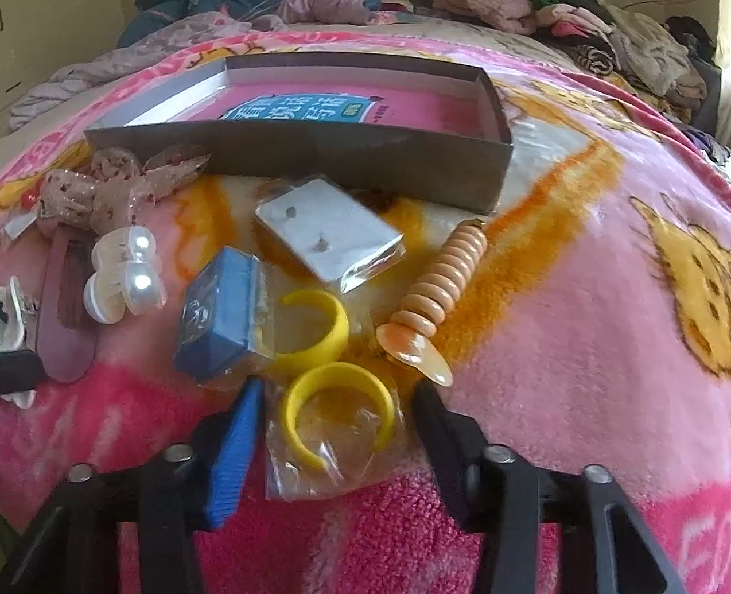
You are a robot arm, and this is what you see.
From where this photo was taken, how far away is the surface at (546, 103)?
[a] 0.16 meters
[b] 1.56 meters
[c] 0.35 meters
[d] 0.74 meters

c

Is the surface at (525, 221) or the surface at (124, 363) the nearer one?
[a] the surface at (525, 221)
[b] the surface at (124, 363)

b

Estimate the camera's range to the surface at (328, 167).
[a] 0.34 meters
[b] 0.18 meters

b

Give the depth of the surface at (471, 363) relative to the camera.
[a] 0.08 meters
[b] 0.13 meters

b

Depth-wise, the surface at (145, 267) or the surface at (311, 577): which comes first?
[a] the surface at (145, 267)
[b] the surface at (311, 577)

b

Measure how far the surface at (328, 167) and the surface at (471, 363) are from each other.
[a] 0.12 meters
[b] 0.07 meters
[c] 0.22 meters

a

